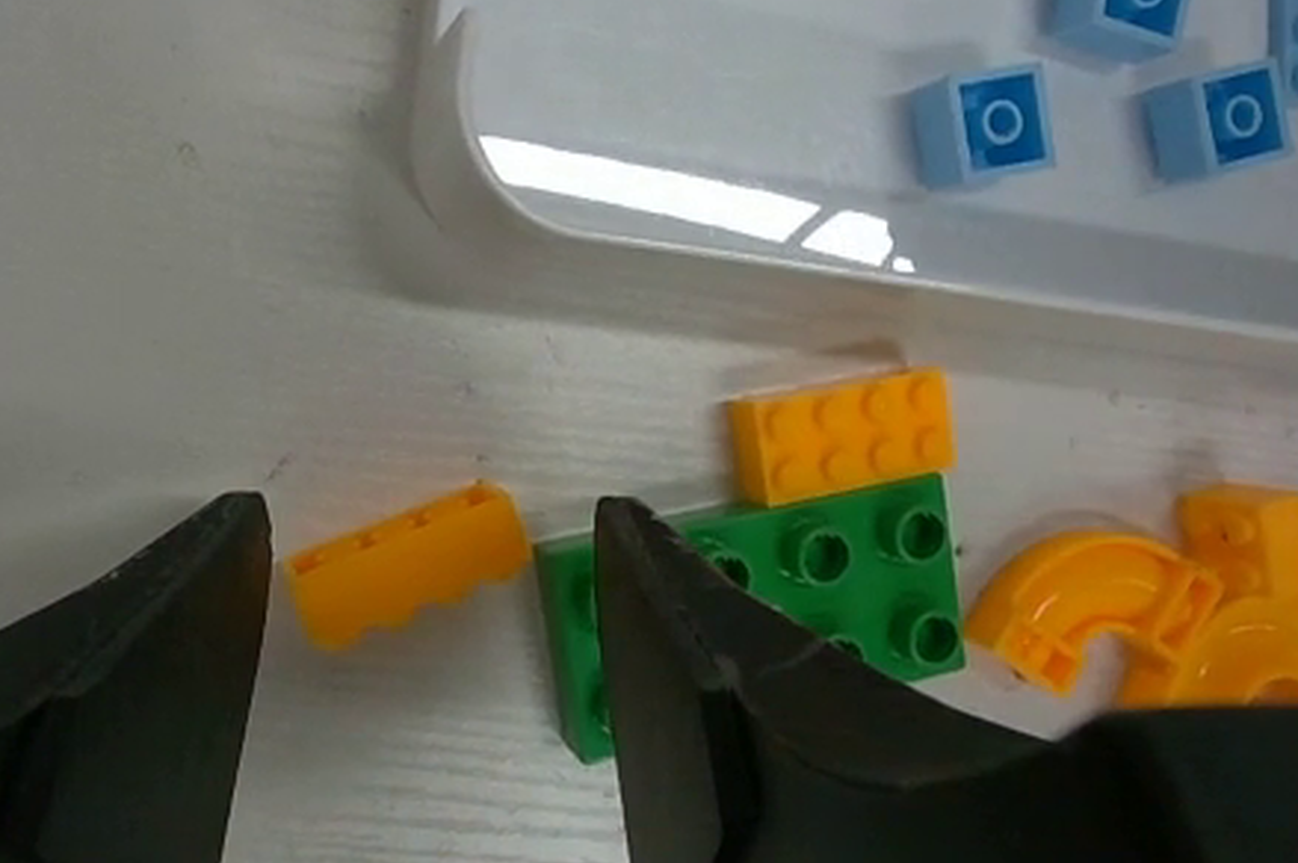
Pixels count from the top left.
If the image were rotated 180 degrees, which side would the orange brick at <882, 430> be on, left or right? left
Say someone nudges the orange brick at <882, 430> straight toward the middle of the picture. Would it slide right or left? left
